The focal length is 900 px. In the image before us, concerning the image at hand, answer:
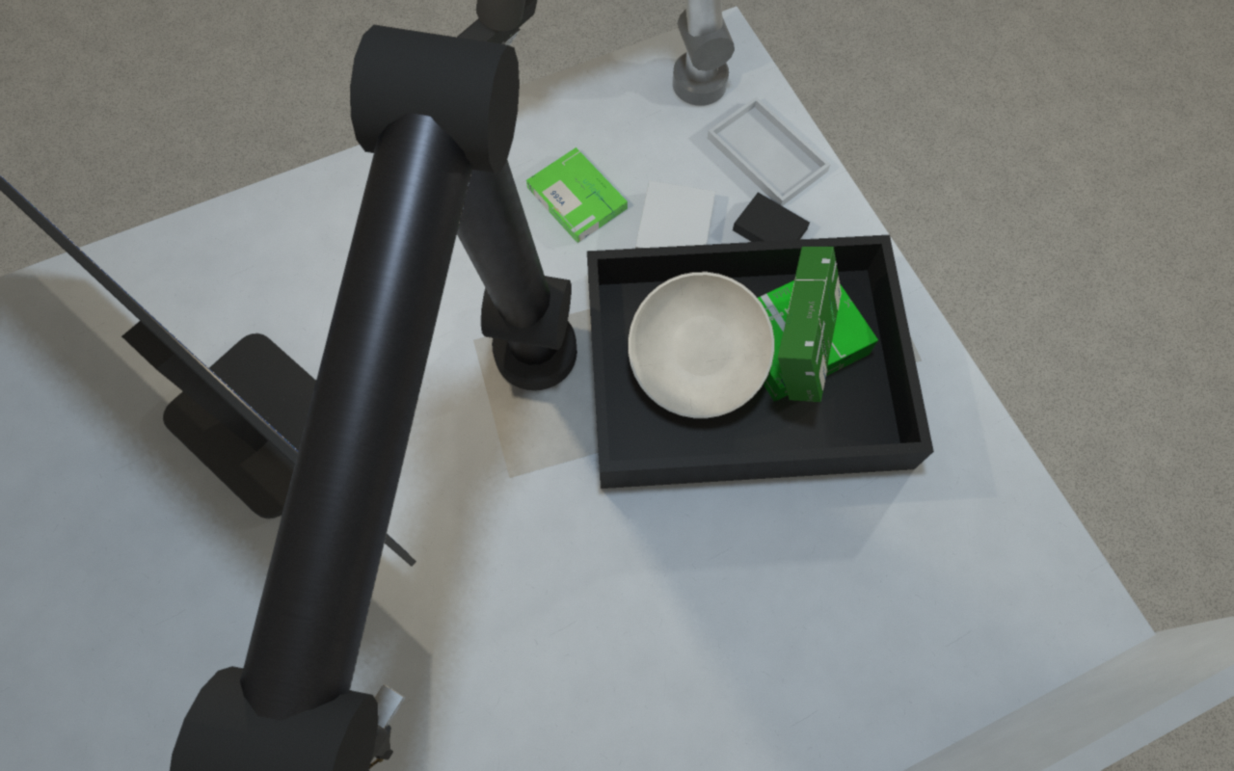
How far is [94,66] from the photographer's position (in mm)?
2396

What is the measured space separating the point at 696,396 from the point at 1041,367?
1284 millimetres

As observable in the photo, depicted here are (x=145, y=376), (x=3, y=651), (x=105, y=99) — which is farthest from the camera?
(x=105, y=99)

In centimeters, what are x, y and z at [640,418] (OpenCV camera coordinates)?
(3.1, 4.3, 116.2)

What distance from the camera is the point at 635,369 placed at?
113.2cm

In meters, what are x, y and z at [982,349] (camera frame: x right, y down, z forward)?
(0.856, -0.085, 2.099)

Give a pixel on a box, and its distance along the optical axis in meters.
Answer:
(810, 324), 1.037 meters

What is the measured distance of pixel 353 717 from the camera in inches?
20.60

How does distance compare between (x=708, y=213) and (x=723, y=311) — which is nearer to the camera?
(x=723, y=311)

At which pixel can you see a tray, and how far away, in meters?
(768, 151), 1.316 meters

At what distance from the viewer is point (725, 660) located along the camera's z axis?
3.460 ft

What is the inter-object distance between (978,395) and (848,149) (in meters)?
1.291

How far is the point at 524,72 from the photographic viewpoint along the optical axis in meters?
2.393

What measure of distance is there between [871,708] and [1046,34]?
6.989 feet

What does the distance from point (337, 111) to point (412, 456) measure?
151.9cm

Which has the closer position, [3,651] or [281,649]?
[281,649]

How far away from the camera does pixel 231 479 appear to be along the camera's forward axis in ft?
3.686

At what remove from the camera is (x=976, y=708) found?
103.6cm

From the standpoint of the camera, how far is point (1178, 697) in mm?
743
